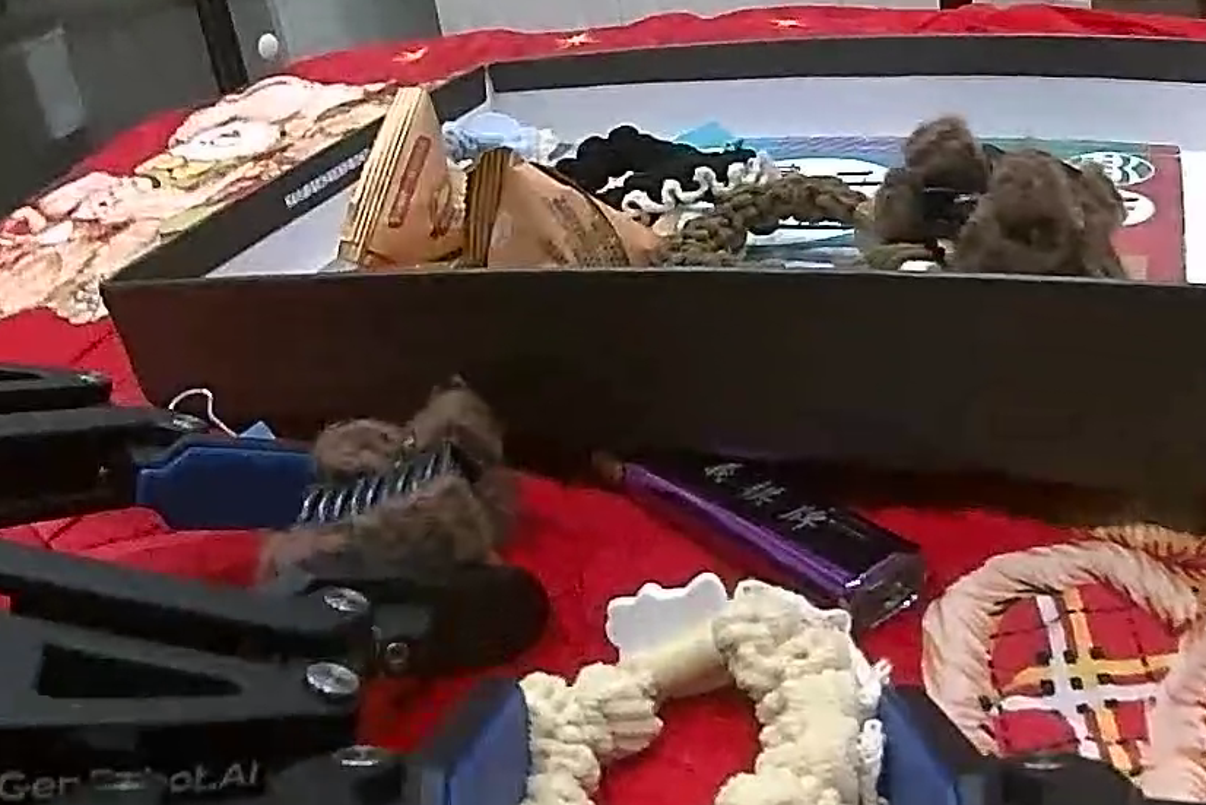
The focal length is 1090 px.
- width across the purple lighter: 1.8 cm.
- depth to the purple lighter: 19.2 cm.
